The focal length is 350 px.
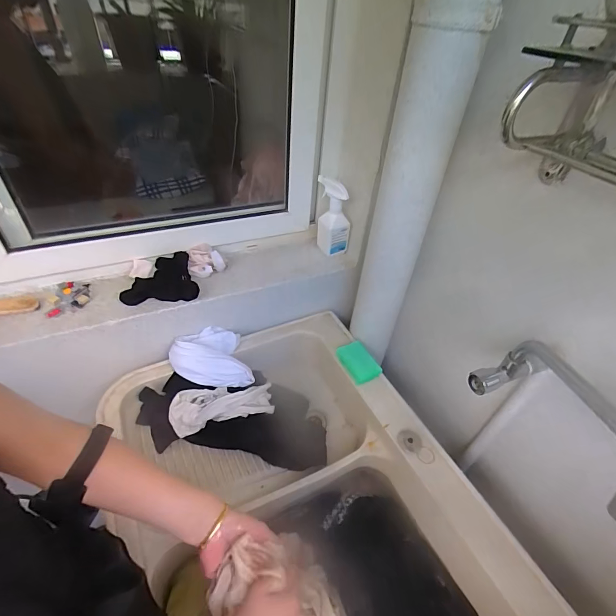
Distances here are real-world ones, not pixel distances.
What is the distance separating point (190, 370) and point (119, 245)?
0.307m

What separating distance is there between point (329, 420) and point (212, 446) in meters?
0.293

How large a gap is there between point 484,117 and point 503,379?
406mm

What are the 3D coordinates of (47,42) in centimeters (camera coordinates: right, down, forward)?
(-105.6, -107.6, 142.7)

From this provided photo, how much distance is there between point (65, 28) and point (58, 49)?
0.561 feet

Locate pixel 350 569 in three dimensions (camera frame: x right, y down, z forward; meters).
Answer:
(0.079, 0.490, 0.660)

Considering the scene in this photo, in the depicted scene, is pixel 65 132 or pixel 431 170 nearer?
pixel 431 170

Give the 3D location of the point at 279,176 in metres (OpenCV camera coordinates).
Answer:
(-0.088, -0.408, 1.092)

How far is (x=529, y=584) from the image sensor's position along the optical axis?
553 mm

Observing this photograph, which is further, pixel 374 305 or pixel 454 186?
pixel 374 305

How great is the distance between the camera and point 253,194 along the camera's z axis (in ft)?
3.792

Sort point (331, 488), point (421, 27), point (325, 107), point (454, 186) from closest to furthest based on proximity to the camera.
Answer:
1. point (421, 27)
2. point (454, 186)
3. point (331, 488)
4. point (325, 107)

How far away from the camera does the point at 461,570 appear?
61.3 cm

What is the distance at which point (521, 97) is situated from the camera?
40.1cm

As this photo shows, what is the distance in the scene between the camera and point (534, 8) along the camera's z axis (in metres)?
0.483

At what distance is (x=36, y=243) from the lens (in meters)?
0.701

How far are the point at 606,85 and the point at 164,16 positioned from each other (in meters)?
1.520

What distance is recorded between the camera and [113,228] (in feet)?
2.467

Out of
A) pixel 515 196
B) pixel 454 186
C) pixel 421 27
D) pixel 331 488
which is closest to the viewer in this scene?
pixel 421 27

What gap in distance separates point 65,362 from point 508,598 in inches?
34.86

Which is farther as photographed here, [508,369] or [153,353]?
[153,353]

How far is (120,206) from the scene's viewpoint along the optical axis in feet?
5.776

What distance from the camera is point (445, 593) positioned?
0.613 m
